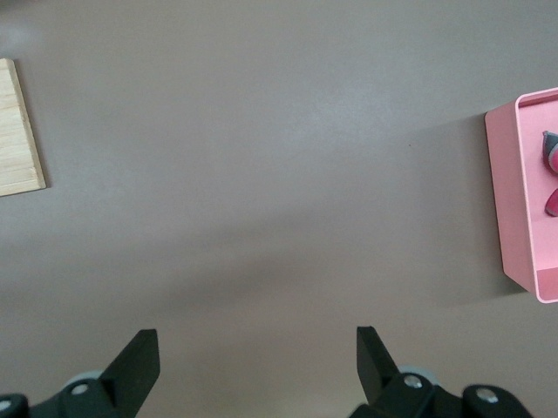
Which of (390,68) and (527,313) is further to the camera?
(527,313)

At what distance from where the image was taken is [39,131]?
2.040ft

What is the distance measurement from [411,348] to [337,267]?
0.216 metres

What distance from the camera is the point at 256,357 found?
2.175ft

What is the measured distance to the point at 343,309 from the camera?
63.9 cm

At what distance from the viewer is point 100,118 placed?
61.4 cm

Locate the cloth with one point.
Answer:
(553,206)

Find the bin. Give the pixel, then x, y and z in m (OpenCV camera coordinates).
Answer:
(505, 201), at (0.374, -0.015, 0.559)

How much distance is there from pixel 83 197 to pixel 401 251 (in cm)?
60.5

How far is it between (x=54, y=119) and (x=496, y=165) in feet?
2.598

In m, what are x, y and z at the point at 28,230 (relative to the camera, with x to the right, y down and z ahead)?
(-0.491, 0.039, 0.649)

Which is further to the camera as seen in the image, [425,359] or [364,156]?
[425,359]

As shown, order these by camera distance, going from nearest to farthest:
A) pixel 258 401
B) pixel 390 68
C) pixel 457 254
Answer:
pixel 390 68
pixel 457 254
pixel 258 401

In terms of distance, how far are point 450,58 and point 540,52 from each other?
0.475 feet

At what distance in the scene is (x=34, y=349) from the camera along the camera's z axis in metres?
0.685

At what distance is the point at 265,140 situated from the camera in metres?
0.603

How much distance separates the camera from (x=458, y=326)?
631 millimetres

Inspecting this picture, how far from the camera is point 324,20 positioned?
0.569 meters

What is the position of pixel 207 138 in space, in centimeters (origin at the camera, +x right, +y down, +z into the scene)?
(-13.4, -13.1, 60.8)
